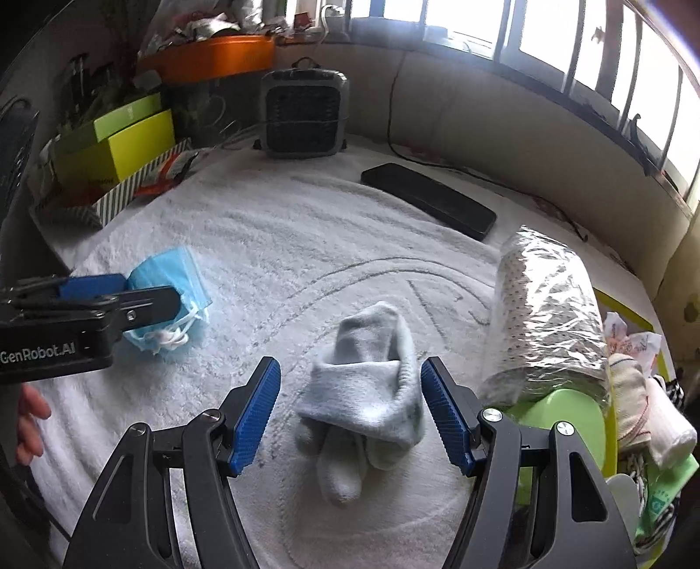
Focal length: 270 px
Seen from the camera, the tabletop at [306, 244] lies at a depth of 215 mm.
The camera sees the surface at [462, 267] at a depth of 216 mm.
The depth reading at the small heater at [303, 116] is 287 mm.
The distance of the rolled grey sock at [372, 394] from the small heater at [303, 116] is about 333 mm.
